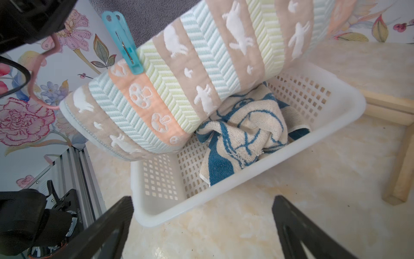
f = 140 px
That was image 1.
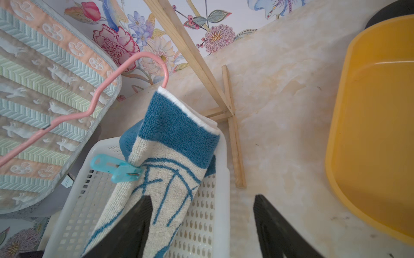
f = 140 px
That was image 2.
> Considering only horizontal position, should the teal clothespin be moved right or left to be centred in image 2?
right
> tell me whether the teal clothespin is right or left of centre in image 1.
left
